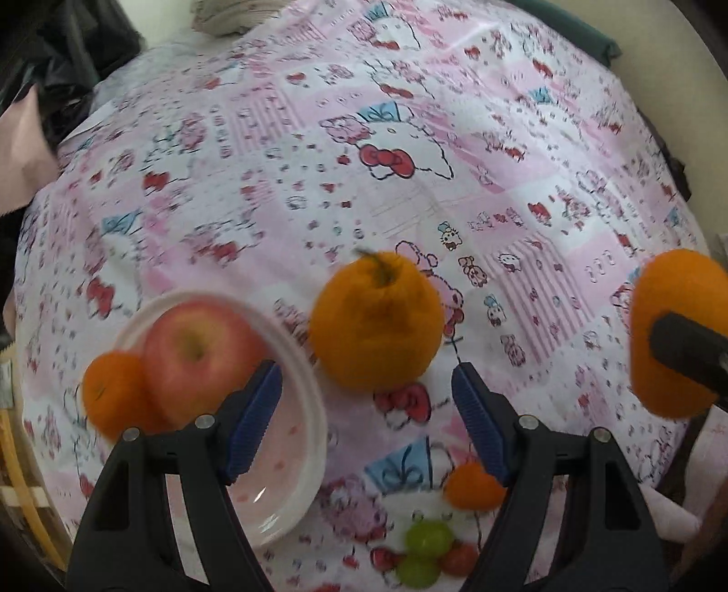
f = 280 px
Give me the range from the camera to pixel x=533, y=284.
21.0 centimetres from the camera.

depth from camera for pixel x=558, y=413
It's 17.3 centimetres away.

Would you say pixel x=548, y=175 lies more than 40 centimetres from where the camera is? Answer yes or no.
no

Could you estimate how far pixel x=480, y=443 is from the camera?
8.0 centimetres or so.

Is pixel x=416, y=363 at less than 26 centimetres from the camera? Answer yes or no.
yes

